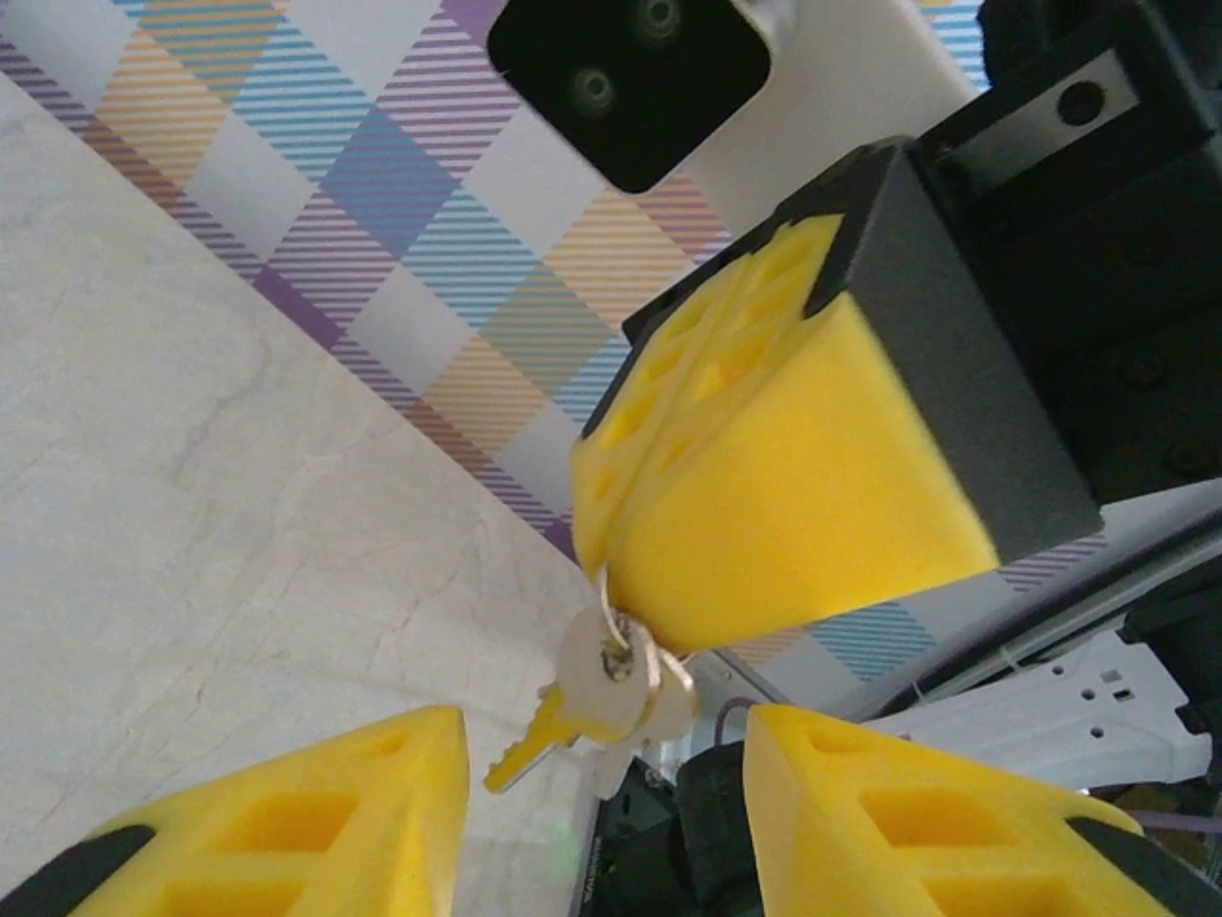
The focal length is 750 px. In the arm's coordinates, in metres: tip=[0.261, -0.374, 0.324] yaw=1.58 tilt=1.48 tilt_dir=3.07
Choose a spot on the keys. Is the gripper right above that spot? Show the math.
Keys: pixel (608, 698)
Where the gripper would land: (606, 744)
Gap right in the image ≈ -0.010 m
Gap up in the image ≈ -0.006 m (measured parallel to the ground, though from here the point appears above the landing spot)
Image right, in the arm's axes = (cos(yaw), sin(yaw)) = (cos(1.58), sin(1.58)) = (-0.009, 1.000)
Image up, in the arm's axes = (-sin(yaw), cos(yaw)) = (-1.000, -0.009)
Move = gap right × image right + gap up × image up = -0.010 × (-0.009, 1.000) + (-0.006) × (-1.000, -0.009) = (0.006, -0.010) m
Target = tip + move = (0.261, -0.374) + (0.006, -0.010) = (0.267, -0.384) m
Distance to move = √(0.006² + (-0.010)²) = 0.012 m
Lined up (within 0.02 m)? 0.012 < 0.02, so yes
